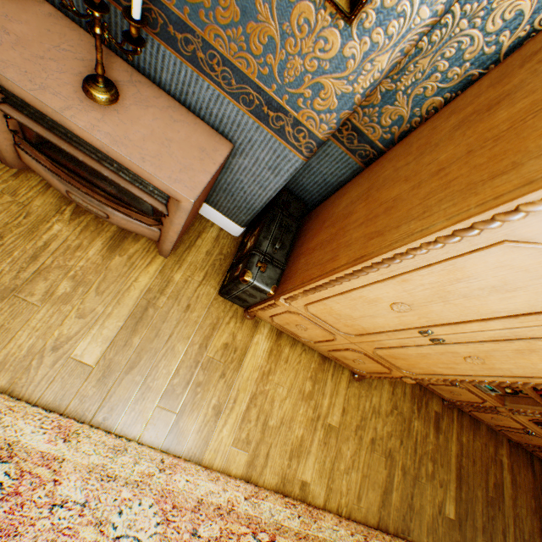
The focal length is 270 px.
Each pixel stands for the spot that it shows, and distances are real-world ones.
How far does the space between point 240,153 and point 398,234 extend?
111 centimetres

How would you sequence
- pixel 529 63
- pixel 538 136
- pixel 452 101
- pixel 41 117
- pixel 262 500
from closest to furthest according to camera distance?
pixel 538 136, pixel 529 63, pixel 452 101, pixel 41 117, pixel 262 500

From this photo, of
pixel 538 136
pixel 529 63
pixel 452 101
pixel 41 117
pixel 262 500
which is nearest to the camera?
pixel 538 136

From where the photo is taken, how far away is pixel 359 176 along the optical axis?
1795 millimetres

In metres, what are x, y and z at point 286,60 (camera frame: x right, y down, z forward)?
(0.07, -0.93, 1.20)

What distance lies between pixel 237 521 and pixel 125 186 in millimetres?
2280

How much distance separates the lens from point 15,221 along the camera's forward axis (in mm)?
1751

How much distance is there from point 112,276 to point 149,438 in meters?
1.11

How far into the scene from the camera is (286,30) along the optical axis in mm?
1110

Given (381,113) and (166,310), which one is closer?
(381,113)

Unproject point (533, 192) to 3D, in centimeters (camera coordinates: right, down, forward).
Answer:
(69, -21, 71)

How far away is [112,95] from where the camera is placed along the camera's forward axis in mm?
1308

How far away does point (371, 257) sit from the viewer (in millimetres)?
1180

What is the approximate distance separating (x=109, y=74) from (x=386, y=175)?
153 centimetres

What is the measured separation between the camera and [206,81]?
141 cm

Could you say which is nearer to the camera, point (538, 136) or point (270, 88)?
point (538, 136)

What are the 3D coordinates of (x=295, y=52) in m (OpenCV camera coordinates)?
(0.10, -0.94, 1.16)

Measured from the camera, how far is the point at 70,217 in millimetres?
1908

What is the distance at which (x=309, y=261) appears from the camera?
1.73 m

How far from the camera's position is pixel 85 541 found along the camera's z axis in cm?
146

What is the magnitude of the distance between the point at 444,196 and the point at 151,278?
189 centimetres

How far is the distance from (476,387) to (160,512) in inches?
110

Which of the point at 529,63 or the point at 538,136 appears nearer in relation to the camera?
the point at 538,136
